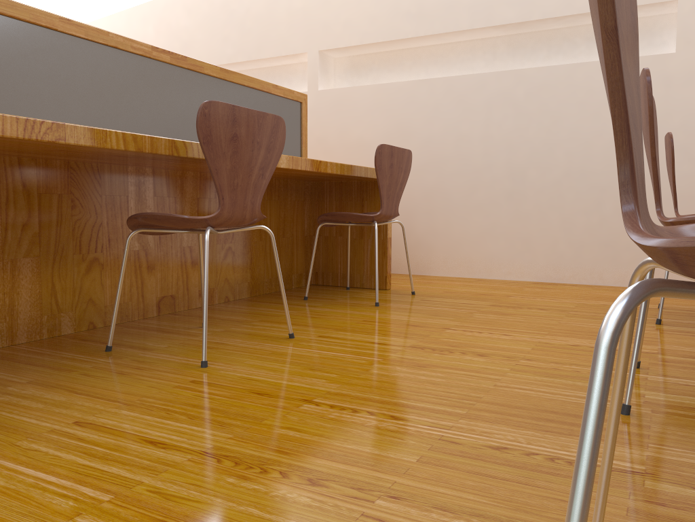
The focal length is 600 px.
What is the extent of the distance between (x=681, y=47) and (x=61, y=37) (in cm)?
285

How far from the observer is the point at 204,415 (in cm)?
119

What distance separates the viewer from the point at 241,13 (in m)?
4.30

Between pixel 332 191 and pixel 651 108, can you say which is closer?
pixel 651 108

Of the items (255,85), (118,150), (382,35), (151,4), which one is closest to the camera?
(118,150)

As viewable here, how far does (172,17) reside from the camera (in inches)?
182

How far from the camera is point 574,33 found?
3.47 m

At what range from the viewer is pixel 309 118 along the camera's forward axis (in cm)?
410

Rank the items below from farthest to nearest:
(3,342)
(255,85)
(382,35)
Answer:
(382,35) → (255,85) → (3,342)

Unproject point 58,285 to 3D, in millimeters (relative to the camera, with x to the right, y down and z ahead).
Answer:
(-923, 79, 1919)

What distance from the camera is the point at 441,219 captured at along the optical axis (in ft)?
12.2

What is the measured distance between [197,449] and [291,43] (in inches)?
141

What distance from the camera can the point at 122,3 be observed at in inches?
197

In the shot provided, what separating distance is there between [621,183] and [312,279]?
2.90 metres

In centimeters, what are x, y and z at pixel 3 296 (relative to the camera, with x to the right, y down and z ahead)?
(-101, 10, 176)

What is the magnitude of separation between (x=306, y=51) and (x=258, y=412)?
3343 millimetres

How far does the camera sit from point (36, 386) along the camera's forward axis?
1381 mm

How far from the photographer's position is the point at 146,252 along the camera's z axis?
224cm

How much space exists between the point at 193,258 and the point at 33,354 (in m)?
0.85

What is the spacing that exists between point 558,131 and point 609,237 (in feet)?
2.12

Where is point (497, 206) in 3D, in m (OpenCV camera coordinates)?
(0.88, -0.32, 3.54)

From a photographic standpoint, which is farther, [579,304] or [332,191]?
[332,191]

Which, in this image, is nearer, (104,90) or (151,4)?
(104,90)
